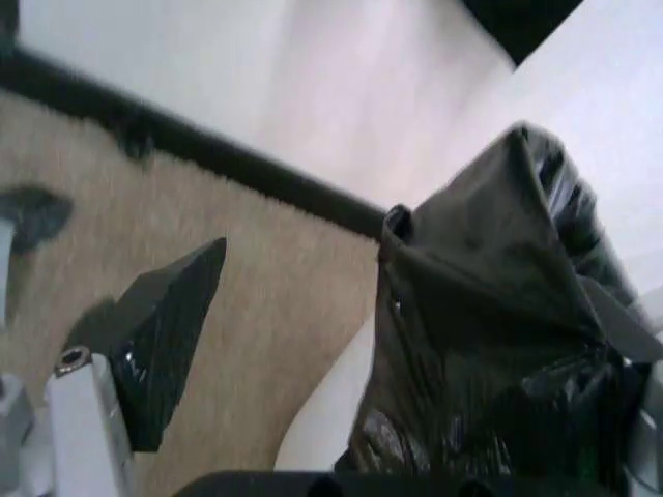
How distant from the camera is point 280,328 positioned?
0.459m

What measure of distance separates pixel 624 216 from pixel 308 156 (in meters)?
0.567

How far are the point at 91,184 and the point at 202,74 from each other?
0.173 metres

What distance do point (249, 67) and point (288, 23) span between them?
65 mm

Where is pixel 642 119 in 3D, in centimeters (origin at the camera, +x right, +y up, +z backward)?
(43.3, 13.5, -46.2)

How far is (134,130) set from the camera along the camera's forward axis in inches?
17.63

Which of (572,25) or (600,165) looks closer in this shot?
(572,25)

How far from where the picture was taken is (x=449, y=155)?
19.46 inches

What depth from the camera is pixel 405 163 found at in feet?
1.644

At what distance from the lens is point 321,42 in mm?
386

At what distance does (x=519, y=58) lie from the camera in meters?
0.357

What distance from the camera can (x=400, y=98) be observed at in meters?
0.434

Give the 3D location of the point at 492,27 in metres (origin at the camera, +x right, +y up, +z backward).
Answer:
(0.170, 0.174, -0.348)

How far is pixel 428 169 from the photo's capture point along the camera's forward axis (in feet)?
1.671

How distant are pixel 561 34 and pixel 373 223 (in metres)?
0.313

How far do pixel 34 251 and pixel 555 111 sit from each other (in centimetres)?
64.5

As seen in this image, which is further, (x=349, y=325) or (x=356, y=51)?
(x=349, y=325)

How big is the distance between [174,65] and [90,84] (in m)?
0.112

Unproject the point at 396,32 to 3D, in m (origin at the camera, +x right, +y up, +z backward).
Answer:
(0.076, 0.185, -0.380)

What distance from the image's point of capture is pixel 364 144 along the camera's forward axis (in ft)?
1.572
